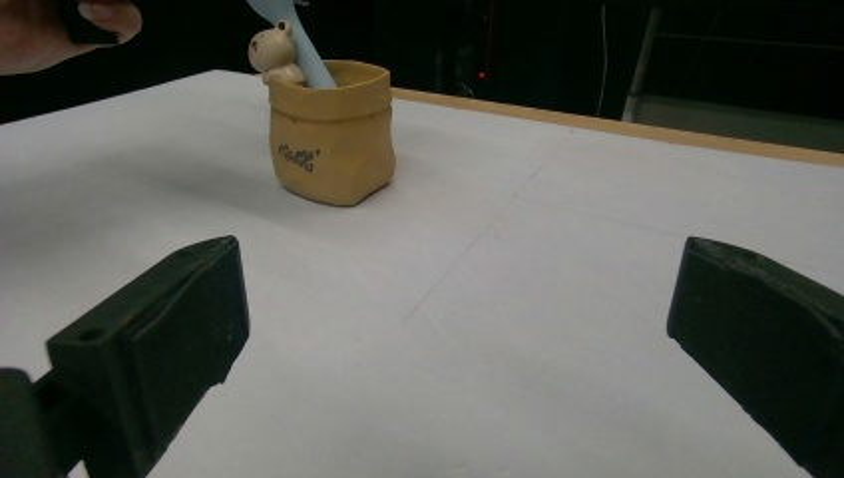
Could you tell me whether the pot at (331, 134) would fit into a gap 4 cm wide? no
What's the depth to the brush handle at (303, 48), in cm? 26.3
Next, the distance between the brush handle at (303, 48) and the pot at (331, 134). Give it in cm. 5.8
